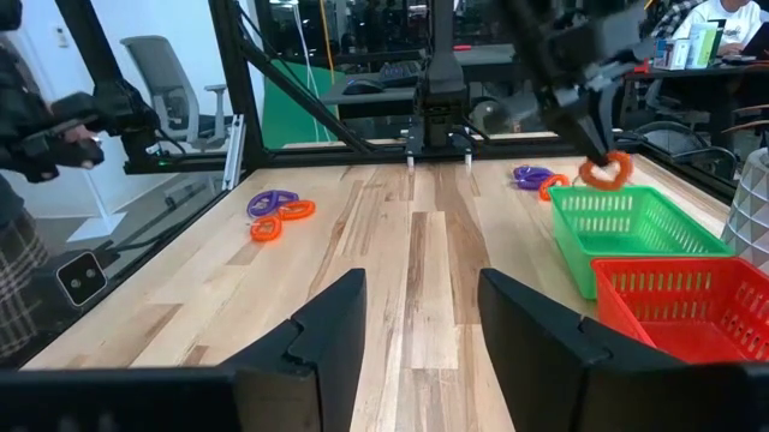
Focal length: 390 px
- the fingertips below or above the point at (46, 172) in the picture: below
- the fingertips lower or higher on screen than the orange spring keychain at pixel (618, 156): lower
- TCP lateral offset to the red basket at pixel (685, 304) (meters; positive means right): +0.23
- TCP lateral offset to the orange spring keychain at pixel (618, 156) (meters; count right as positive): +0.21
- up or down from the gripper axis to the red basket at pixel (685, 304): down
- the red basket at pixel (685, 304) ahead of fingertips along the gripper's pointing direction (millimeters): 171
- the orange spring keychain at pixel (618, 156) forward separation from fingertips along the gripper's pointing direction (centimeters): 28
